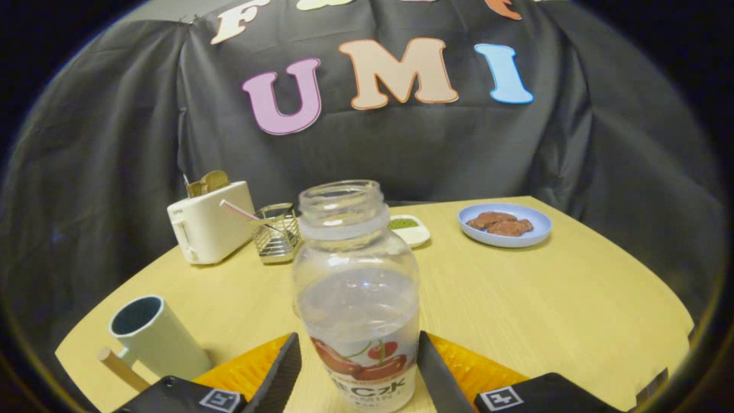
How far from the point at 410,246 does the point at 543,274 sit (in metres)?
0.220

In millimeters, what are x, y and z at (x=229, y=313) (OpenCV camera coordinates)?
(-183, 155, 262)

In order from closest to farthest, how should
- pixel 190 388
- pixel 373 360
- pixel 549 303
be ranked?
pixel 190 388 < pixel 373 360 < pixel 549 303

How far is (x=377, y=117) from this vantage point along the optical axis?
2.362ft

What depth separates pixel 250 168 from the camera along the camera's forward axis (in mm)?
838

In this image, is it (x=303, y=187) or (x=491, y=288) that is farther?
(x=303, y=187)

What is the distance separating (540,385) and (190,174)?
46.13 inches

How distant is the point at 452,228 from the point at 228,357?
451 millimetres

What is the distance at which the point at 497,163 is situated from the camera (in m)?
0.680

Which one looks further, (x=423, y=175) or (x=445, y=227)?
(x=423, y=175)

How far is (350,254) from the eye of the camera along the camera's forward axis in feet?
0.319

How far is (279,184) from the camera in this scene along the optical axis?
83.5 centimetres

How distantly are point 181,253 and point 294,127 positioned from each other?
22.79 inches

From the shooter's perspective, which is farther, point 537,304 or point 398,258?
point 537,304

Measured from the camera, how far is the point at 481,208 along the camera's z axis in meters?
0.504

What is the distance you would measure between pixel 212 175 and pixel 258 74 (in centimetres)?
51.1

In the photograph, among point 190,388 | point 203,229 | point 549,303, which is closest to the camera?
point 190,388

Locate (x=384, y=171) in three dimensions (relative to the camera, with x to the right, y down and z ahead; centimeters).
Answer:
(5.4, -12.7, 76.5)

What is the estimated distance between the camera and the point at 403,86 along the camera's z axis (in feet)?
2.214

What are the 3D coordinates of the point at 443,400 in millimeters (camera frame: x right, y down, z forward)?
(36, 97, 74)

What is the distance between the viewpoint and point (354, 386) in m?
0.103

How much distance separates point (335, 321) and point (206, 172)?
1.024 meters

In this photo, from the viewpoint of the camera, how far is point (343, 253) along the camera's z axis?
9.7 cm
